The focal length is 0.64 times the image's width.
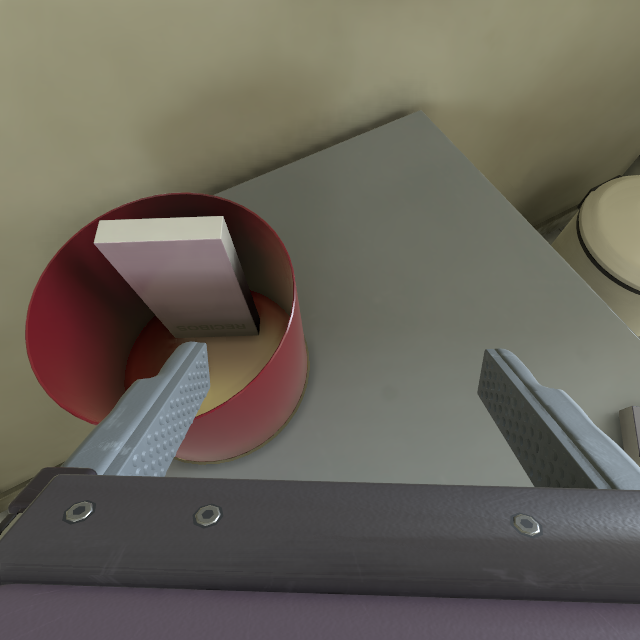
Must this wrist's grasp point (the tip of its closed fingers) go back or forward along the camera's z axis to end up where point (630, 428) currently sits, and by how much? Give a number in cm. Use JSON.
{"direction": "forward", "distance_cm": 15.3}

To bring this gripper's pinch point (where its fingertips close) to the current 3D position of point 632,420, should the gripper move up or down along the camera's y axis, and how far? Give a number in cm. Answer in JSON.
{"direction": "down", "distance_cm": 5.7}

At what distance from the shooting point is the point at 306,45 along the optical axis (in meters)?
0.374

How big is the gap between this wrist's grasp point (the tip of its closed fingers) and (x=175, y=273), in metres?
0.157

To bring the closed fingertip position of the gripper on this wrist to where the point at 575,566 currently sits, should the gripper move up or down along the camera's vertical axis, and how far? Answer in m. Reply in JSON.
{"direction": "down", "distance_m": 0.016}

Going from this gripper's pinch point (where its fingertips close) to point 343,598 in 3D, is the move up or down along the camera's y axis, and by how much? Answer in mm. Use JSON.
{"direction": "down", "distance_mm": 18}

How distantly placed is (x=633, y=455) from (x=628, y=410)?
0.033m

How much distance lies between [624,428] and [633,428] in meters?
0.010

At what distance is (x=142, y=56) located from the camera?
12.51 inches

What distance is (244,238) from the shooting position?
30.5cm

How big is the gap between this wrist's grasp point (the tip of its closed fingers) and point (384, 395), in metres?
0.191

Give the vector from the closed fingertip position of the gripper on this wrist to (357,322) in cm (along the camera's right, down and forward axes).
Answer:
(2.4, -1.7, 21.0)

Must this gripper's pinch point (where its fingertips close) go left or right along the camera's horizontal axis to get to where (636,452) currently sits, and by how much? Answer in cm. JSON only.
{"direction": "right", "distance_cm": 22.3}

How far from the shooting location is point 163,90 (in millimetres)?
346

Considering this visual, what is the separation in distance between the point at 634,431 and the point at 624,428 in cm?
1.2

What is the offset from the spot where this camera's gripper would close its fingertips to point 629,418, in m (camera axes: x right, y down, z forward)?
(0.227, 0.056, 0.156)

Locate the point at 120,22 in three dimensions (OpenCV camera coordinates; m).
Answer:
(-0.141, -0.210, 0.294)

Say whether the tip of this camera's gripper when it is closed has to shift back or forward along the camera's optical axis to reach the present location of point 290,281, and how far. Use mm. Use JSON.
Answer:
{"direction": "forward", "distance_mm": 121}

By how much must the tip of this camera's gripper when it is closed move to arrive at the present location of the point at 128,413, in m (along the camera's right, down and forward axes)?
(-0.062, 0.007, -0.048)

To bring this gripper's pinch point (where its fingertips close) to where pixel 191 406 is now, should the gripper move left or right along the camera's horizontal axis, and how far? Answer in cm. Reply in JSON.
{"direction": "left", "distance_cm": 5.3}
